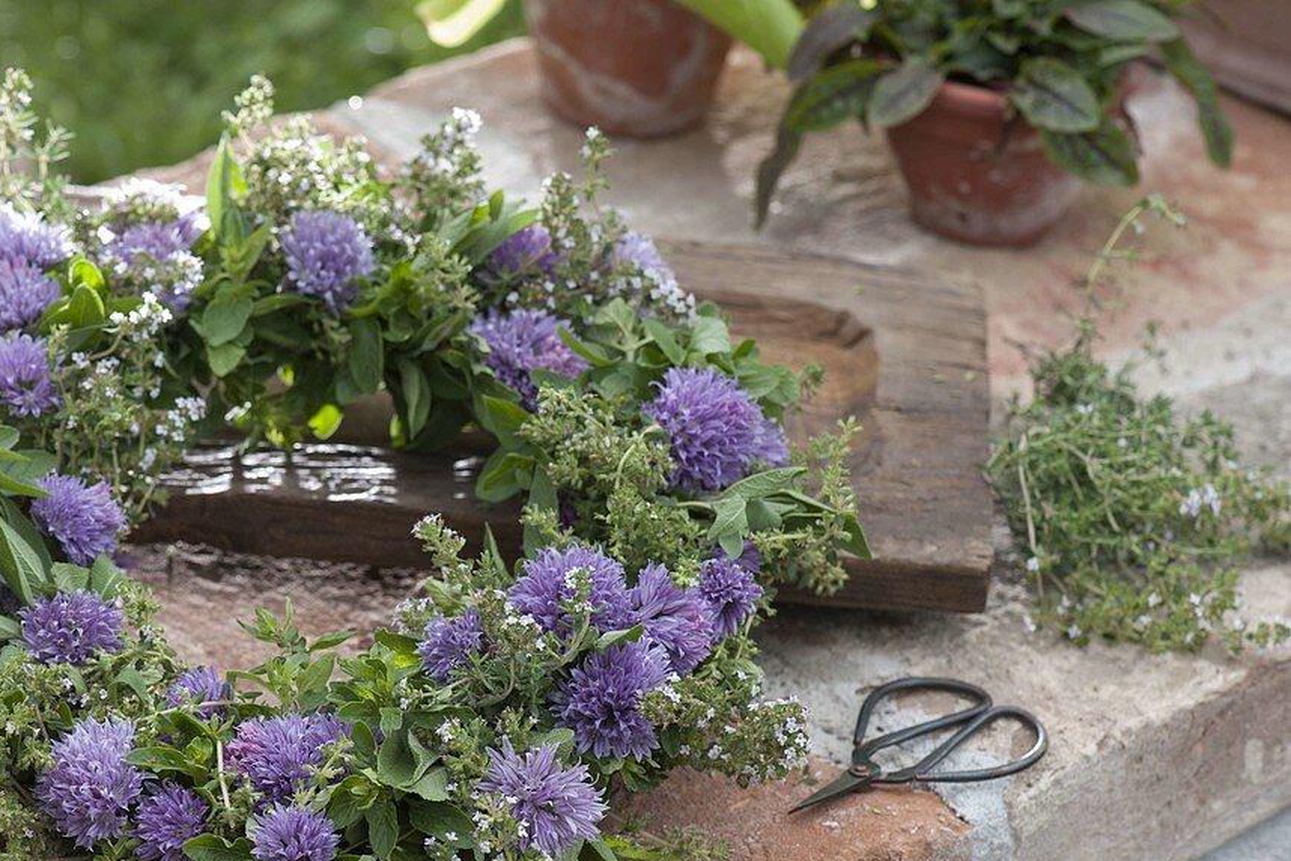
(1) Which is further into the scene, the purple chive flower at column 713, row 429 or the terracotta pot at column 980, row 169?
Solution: the terracotta pot
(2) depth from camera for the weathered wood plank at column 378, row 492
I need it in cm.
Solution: about 104.2 cm
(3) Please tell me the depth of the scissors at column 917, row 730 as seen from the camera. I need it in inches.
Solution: about 39.8 in
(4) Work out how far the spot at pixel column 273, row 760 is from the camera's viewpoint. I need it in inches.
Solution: about 35.0 in
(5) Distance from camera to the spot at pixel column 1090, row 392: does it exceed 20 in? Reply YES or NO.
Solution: YES
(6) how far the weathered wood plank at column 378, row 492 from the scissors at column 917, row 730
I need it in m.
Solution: about 0.214 m
